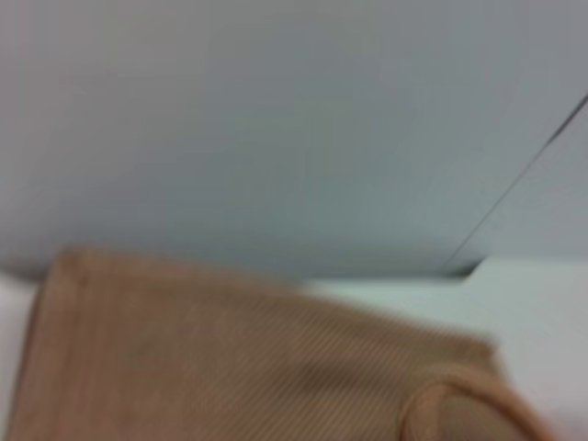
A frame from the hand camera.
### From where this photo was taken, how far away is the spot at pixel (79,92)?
Roughly 34.1 cm from the viewpoint.

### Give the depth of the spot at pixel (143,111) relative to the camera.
35.8 cm or so.

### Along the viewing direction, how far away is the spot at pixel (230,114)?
The depth is 37.0 cm.

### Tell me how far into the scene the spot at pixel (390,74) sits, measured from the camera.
The camera is 36.7 cm from the spot at pixel (390,74).

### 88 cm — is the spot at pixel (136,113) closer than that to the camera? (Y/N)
Y

